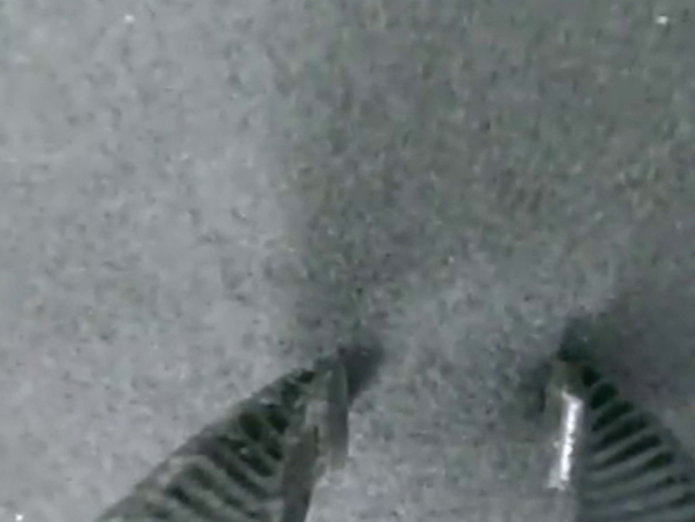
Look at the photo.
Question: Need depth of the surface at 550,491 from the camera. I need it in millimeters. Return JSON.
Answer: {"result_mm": 126}

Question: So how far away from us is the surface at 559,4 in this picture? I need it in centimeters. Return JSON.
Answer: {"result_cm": 10.1}

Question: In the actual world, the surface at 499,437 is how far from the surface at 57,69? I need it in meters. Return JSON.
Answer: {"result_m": 0.084}

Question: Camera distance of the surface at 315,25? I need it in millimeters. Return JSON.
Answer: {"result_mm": 106}

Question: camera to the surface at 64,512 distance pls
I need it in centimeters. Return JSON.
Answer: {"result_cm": 14.3}

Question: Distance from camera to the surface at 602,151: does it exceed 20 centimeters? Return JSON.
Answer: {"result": false}

